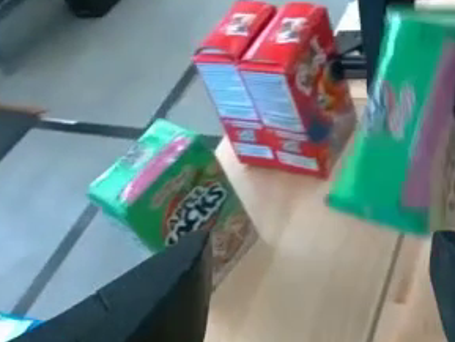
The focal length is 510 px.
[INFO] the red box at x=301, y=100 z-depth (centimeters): 37
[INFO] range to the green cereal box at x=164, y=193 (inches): 13
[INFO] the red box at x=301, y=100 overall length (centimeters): 13
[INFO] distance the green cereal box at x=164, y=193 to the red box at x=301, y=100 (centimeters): 12
